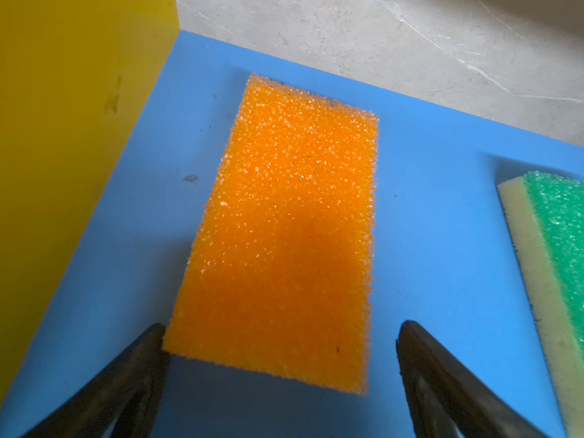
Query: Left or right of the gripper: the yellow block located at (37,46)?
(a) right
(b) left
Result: b
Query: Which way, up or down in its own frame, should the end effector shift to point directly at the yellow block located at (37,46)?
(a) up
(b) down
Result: a
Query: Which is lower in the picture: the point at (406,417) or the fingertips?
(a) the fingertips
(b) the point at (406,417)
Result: b
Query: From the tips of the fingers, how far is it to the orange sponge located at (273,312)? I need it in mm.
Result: 11 millimeters
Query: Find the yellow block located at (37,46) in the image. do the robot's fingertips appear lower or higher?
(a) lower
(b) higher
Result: a
